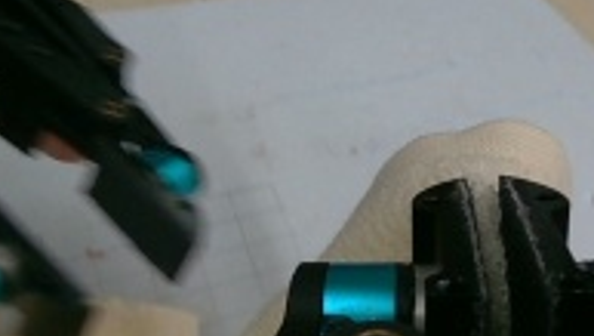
What's the depth to the spot at pixel (x=537, y=81)?
a: 26cm b: 9cm c: 45cm d: 16cm

c

Depth of the spot at pixel (x=447, y=84) minus depth of the spot at pixel (x=158, y=229)?
a: 38cm b: 25cm

b

Where along the depth axis is the spot at pixel (x=127, y=319), counting from the camera?
a: 15cm b: 28cm c: 8cm d: 54cm

b

Okay, how far behind the spot at pixel (x=346, y=174) does the spot at pixel (x=577, y=78) sit?
a: 6cm b: 13cm c: 55cm d: 27cm

a

